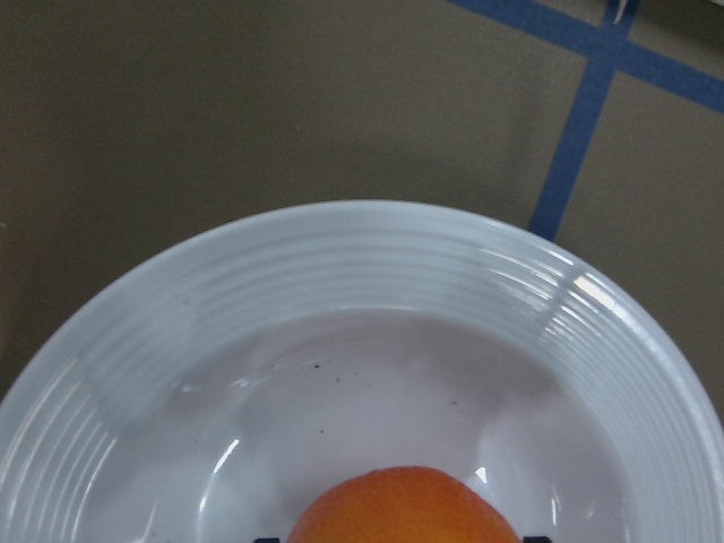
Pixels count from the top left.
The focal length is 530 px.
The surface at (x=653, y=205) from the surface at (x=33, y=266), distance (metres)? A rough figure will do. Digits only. 0.20
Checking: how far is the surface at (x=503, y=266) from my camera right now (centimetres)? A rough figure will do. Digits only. 14
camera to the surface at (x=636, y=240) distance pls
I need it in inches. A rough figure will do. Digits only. 7
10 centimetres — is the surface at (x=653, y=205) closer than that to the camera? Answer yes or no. no
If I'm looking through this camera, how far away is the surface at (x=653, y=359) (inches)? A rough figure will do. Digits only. 5
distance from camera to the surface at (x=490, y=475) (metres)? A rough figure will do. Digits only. 0.16
